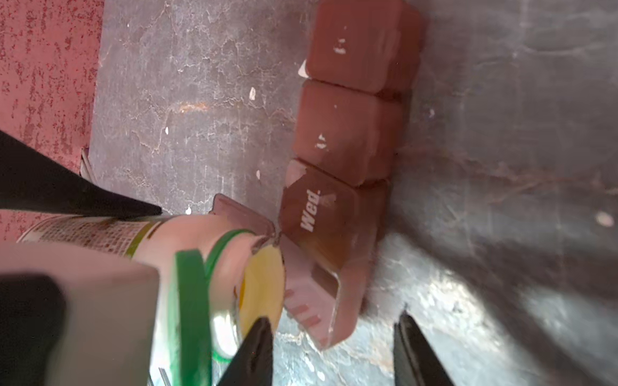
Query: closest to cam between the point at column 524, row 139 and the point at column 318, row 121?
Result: point at column 524, row 139
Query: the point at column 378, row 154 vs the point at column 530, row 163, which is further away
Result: point at column 378, row 154
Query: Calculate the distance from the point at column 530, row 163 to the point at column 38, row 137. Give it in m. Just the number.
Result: 0.717
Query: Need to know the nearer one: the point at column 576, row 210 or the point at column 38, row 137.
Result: point at column 576, row 210
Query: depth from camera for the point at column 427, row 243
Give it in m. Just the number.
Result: 0.123
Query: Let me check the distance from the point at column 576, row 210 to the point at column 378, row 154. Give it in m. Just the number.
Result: 0.055
